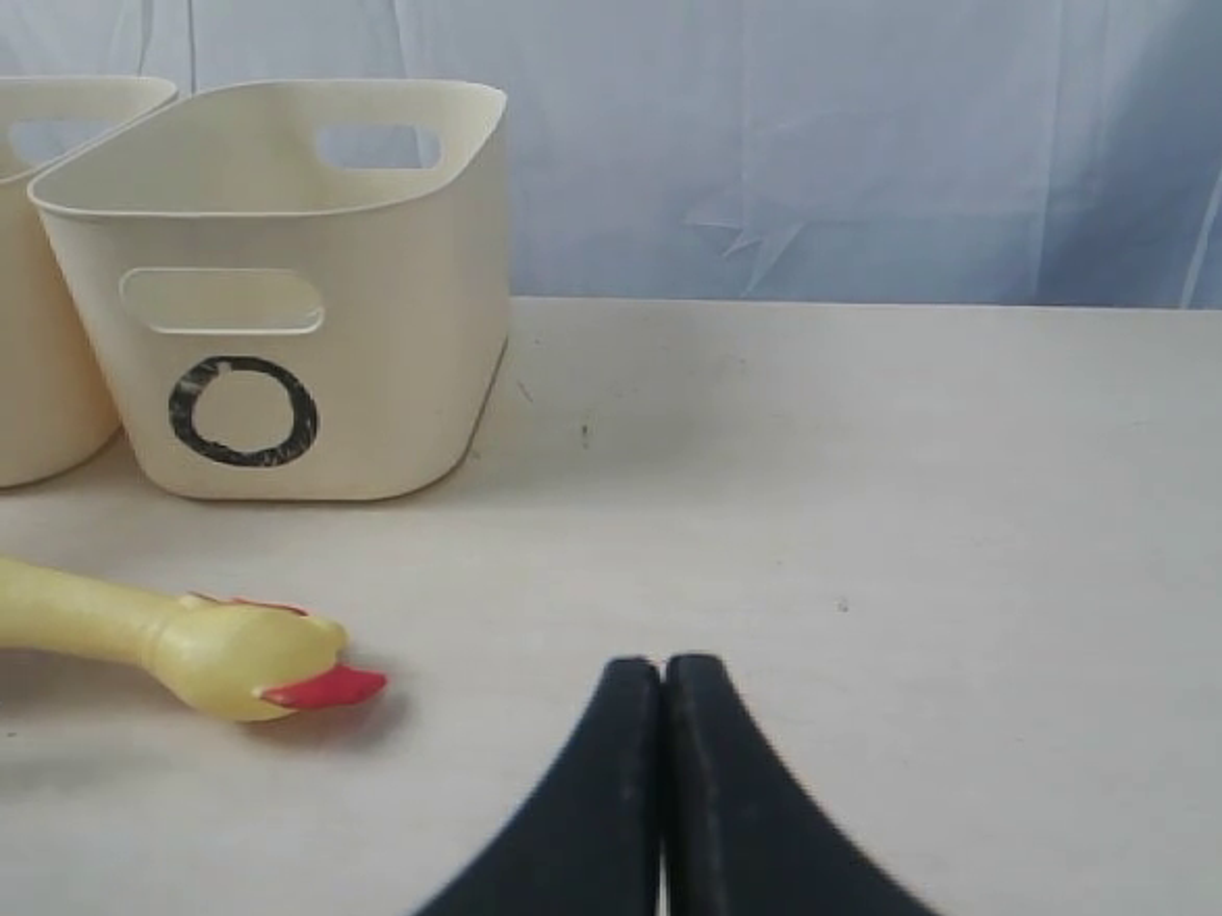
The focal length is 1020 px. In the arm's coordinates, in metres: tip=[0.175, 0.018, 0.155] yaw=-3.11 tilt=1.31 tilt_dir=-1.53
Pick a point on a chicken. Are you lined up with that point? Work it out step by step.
Chicken: at (242, 660)
Where the gripper would land if lowered vertically: below the picture
Error right in the picture ≈ -0.139 m
Error up in the picture ≈ 0.165 m
Picture right, in the arm's axes = (cos(yaw), sin(yaw)) = (cos(-3.11), sin(-3.11)) = (-1.000, -0.032)
Picture up, in the arm's axes = (-sin(yaw), cos(yaw)) = (0.032, -1.000)
Move = error right × picture right + error up × picture up = -0.139 × (-1.000, -0.032) + 0.165 × (0.032, -1.000) = (0.144, -0.161) m
Goal = tip + move = (0.175, 0.018) + (0.144, -0.161) = (0.319, -0.143) m
Length of the move = √(0.144² + (-0.161)²) = 0.216 m
Lined up (within 0.02 m)? 0.216 ≥ 0.02, so no
